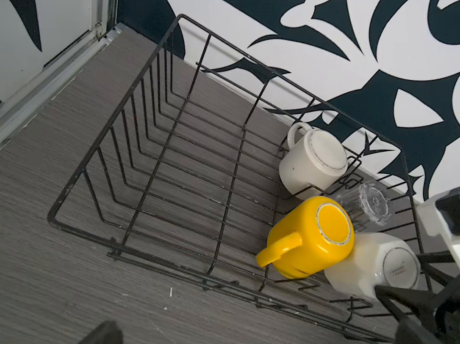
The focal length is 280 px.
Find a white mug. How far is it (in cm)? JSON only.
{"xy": [314, 162], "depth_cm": 41.3}
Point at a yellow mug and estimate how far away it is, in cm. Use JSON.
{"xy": [311, 239], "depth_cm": 31.8}
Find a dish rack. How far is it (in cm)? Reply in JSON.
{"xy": [178, 192], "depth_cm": 40.1}
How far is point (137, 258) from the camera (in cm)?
33.5
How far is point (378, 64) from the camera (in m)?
0.521
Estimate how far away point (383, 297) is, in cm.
31.0
